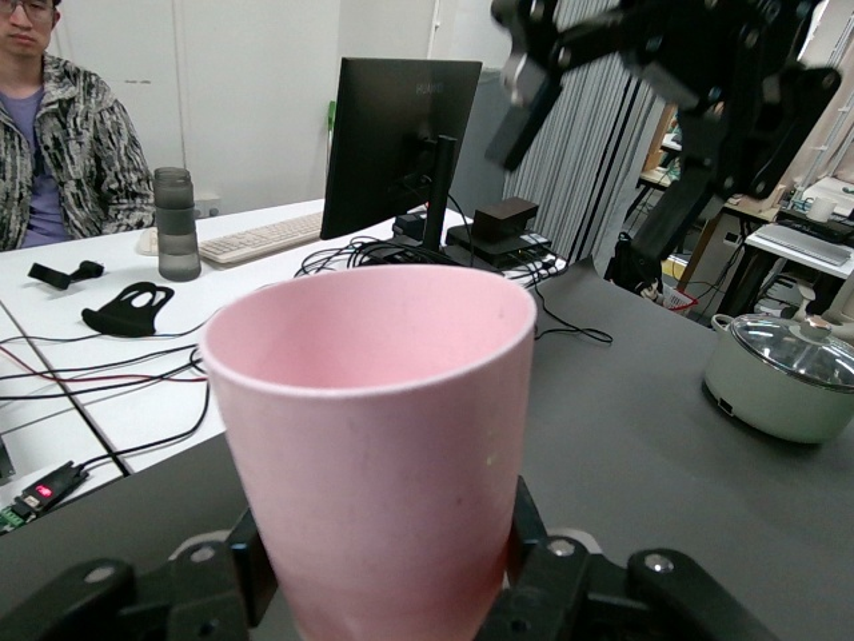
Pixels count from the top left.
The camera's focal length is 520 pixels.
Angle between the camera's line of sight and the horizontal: 31 deg
